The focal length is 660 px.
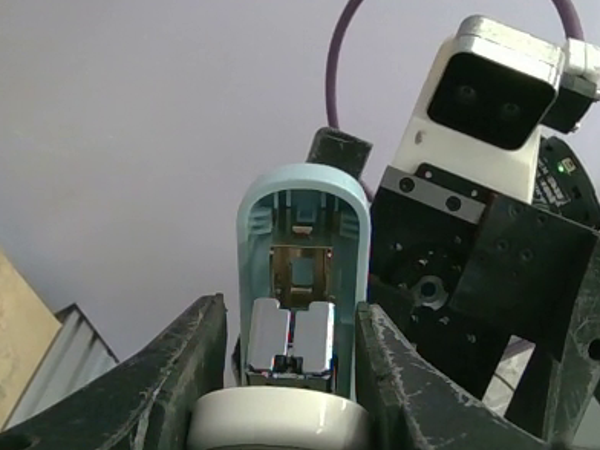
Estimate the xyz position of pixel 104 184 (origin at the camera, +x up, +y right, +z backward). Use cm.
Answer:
(4.8, -22.9, -78.2)

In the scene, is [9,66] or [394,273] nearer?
[394,273]

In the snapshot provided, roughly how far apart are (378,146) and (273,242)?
653mm

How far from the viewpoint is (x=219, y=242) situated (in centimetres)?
81.5

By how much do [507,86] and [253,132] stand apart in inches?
20.95

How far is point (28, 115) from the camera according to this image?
74.6 cm

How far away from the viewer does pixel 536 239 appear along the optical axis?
25.3 cm

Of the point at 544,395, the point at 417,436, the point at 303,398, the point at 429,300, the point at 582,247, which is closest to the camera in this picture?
the point at 417,436

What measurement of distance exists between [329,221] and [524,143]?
13.9cm

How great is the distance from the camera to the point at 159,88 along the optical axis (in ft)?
2.40

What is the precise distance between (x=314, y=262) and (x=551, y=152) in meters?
0.22

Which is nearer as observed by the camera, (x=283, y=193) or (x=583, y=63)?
(x=283, y=193)

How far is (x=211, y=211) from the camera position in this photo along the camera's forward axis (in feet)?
2.62

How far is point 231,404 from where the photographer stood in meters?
0.11

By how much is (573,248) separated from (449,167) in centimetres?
5.8

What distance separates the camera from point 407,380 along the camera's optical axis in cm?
9.7

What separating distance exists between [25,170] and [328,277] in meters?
0.70

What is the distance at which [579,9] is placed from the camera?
740 millimetres

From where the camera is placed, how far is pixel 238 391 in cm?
10.9

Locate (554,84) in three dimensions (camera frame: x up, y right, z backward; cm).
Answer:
(5.1, 9.3, -23.4)

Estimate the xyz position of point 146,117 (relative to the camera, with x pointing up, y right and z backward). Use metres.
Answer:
(0.122, -0.173, -0.746)

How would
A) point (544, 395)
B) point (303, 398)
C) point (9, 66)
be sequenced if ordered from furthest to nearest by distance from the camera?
1. point (9, 66)
2. point (544, 395)
3. point (303, 398)

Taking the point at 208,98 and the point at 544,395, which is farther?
the point at 208,98
